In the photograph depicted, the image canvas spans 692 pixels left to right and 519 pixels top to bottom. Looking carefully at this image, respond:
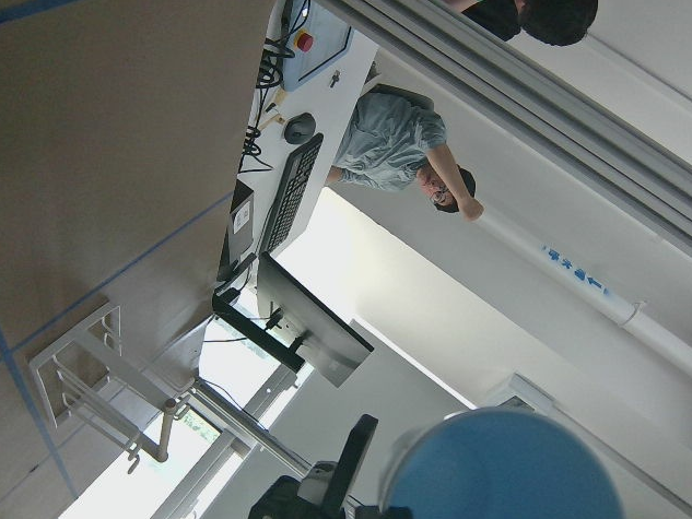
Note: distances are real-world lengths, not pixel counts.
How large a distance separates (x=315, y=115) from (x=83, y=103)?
82.8 cm

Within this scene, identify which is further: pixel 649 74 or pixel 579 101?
pixel 649 74

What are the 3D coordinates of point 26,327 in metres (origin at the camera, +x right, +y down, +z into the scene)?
(-0.367, 0.078, 0.583)

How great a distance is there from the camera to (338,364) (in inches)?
49.54

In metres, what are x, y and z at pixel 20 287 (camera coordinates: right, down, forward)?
(-0.340, 0.030, 0.529)

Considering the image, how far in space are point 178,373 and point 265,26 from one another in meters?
0.906

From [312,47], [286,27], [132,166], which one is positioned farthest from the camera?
[312,47]

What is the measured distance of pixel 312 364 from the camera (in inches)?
56.36

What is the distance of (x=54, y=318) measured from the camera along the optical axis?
0.621 m

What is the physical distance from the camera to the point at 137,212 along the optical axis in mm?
631

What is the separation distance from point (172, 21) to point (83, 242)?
0.263 meters

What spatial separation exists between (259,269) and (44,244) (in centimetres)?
64.3

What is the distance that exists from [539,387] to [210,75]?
240.5cm

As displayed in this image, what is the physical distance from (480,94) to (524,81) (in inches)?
1.80

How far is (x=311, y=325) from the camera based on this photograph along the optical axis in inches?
45.88

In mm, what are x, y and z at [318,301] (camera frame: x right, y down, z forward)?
(-58, 88, 1073)

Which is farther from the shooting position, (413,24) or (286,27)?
(286,27)

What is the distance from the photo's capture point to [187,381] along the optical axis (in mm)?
1378

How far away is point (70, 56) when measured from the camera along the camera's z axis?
0.403m

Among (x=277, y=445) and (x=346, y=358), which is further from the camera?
(x=277, y=445)

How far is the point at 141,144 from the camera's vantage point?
554 mm

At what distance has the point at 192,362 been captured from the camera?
4.293 ft

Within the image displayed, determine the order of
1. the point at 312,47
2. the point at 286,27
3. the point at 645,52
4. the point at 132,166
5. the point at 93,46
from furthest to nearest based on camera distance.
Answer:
the point at 645,52, the point at 312,47, the point at 286,27, the point at 132,166, the point at 93,46
